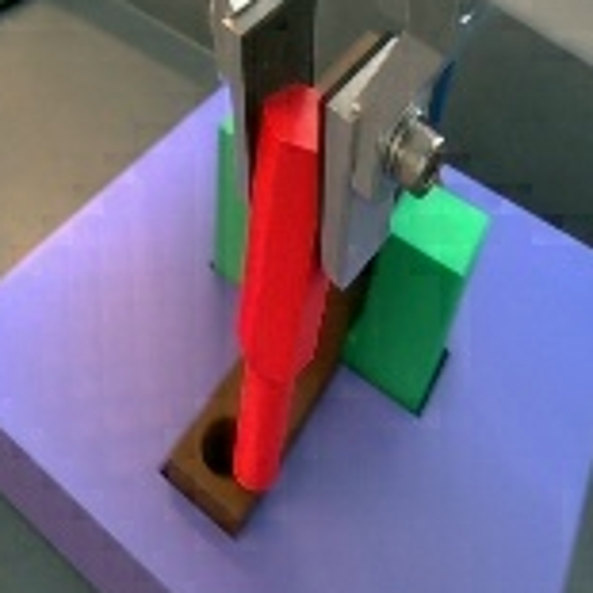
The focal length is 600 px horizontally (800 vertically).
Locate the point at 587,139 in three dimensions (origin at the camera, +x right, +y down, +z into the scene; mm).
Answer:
(174, -70, 364)

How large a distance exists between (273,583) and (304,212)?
0.321ft

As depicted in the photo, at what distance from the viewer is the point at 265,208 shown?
14.3 centimetres

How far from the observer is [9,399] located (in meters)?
0.214

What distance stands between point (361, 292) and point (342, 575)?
0.263 feet

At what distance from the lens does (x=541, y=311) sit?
27.9 centimetres

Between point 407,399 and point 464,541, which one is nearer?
point 464,541

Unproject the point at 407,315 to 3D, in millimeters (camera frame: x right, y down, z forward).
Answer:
(40, 5, 218)

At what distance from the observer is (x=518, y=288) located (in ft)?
0.934

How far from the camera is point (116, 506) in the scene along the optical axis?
19.7cm

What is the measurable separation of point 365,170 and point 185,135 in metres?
0.215

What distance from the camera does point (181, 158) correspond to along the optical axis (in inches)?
11.99

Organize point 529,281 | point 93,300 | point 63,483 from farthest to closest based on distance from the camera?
point 529,281 > point 93,300 > point 63,483

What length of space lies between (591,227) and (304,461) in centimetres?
25.3

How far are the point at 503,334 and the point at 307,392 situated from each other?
99 millimetres

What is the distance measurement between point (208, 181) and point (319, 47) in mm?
171

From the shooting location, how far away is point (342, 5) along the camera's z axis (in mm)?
411

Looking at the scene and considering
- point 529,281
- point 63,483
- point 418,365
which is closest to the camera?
point 63,483

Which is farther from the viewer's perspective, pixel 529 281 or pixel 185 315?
pixel 529 281

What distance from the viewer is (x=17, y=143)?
380 mm

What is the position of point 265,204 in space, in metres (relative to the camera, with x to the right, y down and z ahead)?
(-0.007, -0.016, 0.142)

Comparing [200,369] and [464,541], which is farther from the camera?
[200,369]

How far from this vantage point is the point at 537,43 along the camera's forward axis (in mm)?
365
